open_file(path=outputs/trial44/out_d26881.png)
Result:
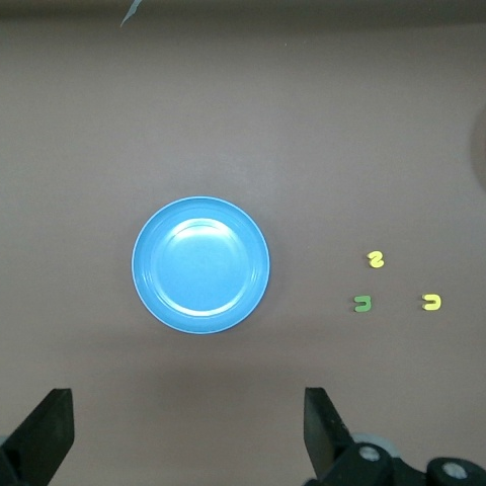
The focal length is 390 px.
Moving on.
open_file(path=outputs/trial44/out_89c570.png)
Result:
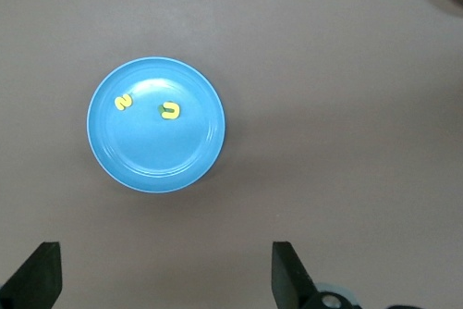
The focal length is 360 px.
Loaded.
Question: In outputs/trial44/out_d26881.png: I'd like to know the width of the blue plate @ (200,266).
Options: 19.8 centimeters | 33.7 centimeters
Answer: 19.8 centimeters

